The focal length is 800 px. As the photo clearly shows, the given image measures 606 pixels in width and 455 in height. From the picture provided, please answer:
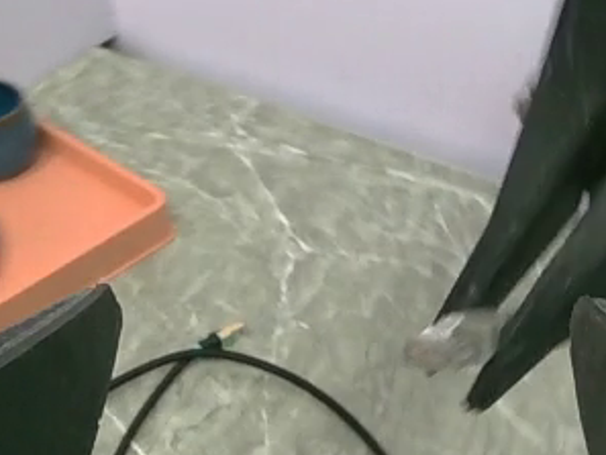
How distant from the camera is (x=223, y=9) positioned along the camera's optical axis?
2.882ft

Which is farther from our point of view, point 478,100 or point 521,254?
point 478,100

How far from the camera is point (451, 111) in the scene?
2.666ft

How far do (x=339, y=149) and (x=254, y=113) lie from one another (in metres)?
0.107

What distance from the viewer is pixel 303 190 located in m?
0.756

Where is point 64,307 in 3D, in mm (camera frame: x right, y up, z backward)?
(-39, -13, -135)

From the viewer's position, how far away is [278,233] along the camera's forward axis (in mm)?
709

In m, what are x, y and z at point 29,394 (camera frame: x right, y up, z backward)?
(-0.038, -0.024, -0.116)

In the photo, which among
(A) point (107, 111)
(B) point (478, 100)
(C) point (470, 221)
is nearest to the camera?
(C) point (470, 221)

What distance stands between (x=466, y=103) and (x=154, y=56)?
0.391 meters

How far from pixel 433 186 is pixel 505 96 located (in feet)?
0.379

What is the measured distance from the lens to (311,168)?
783 millimetres

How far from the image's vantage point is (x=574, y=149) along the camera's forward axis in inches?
7.32

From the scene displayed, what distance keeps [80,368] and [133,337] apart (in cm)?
48.6

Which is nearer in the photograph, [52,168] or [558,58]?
[558,58]

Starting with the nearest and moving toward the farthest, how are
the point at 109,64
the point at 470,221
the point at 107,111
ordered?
the point at 470,221 → the point at 107,111 → the point at 109,64

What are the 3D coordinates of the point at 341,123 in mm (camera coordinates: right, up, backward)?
(44, 115, -881)

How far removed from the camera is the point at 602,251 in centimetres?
18.4

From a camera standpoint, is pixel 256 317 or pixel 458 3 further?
pixel 458 3

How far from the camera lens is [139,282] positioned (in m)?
0.657

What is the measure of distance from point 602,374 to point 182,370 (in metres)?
0.490

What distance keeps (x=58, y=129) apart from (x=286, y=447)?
38.4 cm

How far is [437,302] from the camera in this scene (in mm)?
648
